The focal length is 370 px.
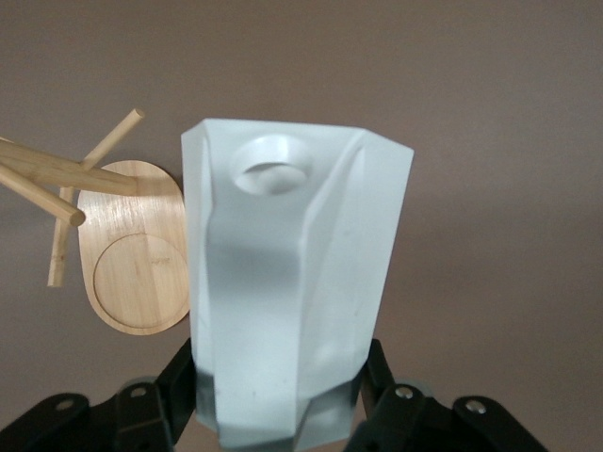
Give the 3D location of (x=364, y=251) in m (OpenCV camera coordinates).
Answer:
(0.018, 0.007, 0.112)

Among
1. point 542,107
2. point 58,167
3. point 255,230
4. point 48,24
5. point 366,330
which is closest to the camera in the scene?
point 255,230

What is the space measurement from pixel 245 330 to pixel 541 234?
21.69 inches

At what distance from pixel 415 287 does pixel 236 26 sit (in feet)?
1.371

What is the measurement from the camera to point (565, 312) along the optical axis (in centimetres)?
52.5

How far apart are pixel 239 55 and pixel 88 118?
20.6 centimetres

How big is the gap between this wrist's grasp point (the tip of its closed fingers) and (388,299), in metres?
0.358

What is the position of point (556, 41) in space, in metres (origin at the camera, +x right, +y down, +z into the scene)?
(0.355, -0.265, 0.511)

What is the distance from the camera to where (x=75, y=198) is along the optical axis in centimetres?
45.3

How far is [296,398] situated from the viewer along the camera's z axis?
109mm

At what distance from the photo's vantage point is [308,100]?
478 mm

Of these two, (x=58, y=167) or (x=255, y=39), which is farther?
(x=255, y=39)

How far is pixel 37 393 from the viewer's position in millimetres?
456

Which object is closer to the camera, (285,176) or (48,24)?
(285,176)

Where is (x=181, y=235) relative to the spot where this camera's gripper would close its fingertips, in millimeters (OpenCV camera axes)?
(-144, -55, 294)

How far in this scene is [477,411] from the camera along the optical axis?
0.333 feet

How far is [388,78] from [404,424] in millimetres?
476

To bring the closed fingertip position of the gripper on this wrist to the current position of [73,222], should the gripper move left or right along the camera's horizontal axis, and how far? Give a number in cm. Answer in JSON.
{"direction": "left", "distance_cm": 10.9}

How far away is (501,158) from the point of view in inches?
20.01

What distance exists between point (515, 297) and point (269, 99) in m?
0.438

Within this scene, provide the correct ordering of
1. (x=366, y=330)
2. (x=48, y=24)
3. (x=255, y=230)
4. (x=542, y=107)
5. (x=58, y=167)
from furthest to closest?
1. (x=542, y=107)
2. (x=48, y=24)
3. (x=58, y=167)
4. (x=366, y=330)
5. (x=255, y=230)

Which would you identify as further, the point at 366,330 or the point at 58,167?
the point at 58,167

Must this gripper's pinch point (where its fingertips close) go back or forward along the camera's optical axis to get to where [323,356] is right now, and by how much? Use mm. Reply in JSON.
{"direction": "back", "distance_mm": 46}

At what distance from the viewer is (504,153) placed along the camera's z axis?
1.668ft

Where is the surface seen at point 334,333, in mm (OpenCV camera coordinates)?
(10, 33, 117)

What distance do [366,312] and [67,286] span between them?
1.526 ft

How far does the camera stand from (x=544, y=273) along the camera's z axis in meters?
0.520
